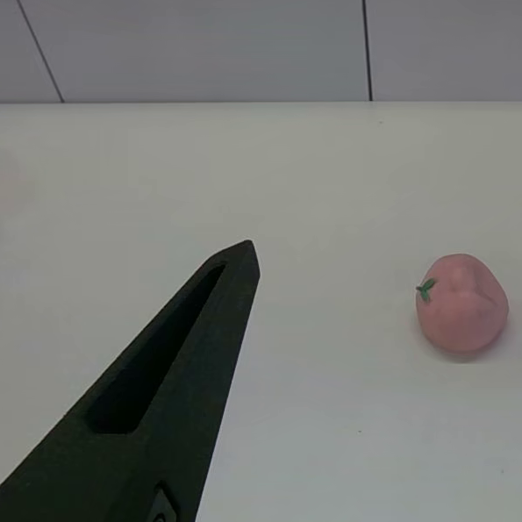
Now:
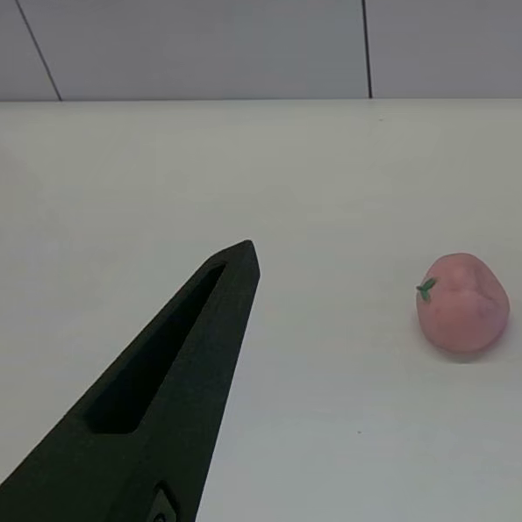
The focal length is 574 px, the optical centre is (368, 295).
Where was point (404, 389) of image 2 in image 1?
[403, 388]
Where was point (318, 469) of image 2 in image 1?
[317, 468]
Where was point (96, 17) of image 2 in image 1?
[97, 20]
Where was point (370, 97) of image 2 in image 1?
[370, 100]
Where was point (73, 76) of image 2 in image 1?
[74, 78]
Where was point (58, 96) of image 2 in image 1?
[60, 97]
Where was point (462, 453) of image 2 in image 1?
[461, 452]
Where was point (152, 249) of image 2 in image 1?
[153, 250]
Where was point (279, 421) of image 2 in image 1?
[279, 420]
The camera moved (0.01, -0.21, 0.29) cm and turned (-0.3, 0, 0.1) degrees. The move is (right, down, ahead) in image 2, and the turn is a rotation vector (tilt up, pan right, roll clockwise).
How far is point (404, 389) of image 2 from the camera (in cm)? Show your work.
Same point in image 1: (403, 388)
Lens distortion: small
Corrected for the turn = (403, 388) rotated by (0.3, 0, -0.1) degrees = (403, 385)
Disparity in y = 385 - 389 = -4 px, too small to triangulate
Depth by eye ≈ 44.3 cm
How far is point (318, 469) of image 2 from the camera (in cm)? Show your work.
Same point in image 1: (317, 468)
Lens distortion: small
Corrected for the turn = (317, 468) rotated by (0.3, 0, -0.1) degrees = (317, 465)
Disparity in y = 465 - 469 = -4 px, too small to triangulate
Depth by eye ≈ 39.2 cm
